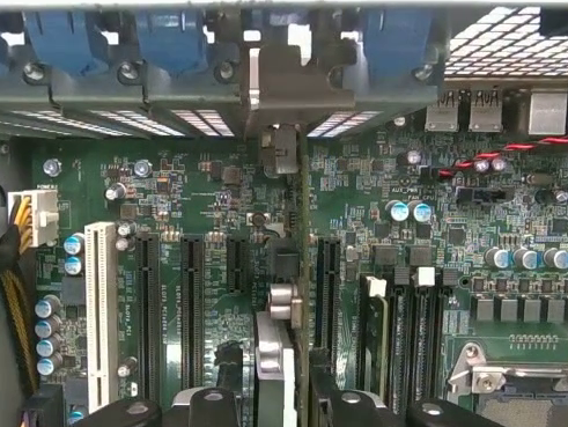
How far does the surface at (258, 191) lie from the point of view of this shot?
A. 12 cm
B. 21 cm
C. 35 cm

B

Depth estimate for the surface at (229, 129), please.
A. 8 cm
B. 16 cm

B

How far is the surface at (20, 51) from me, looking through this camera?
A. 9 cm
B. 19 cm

A

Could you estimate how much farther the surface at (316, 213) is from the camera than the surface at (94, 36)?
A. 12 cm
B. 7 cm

A

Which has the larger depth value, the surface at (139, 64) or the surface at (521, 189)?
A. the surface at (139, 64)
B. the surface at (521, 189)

B

